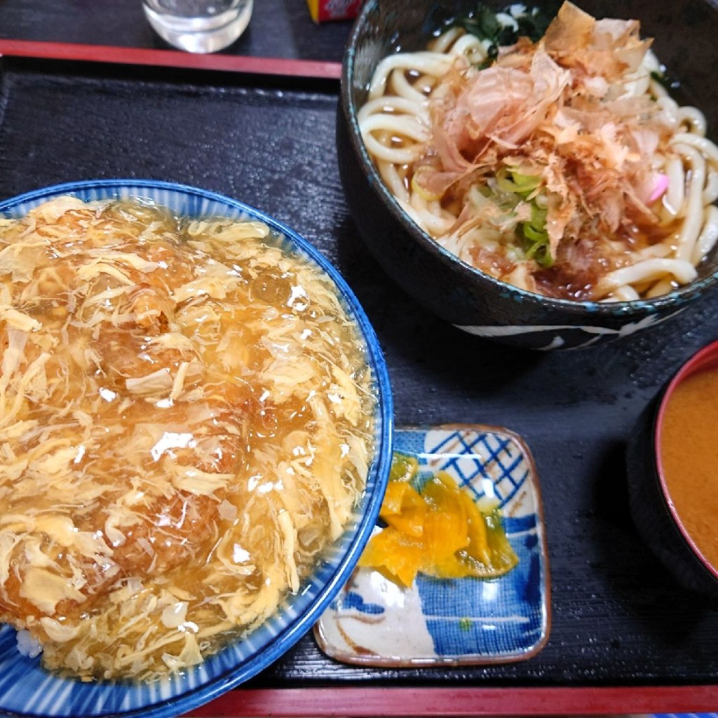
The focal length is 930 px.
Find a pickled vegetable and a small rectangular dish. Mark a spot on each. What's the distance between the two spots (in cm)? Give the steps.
Pickled vegetable: pixel (435, 531), depth: about 38.1 cm
Small rectangular dish: pixel (454, 601), depth: about 37.3 cm
Gap in the image plane: about 2.8 cm
Depth gap = 38.1 - 37.3 = 0.8 cm
Distance = sqrt(gap in the image plane^2 + depth gap^2) = sqrt(2.8^2 + 0.8^2) = 2.9 cm
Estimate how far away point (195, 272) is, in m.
0.33
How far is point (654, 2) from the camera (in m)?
0.43
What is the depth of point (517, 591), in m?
0.38
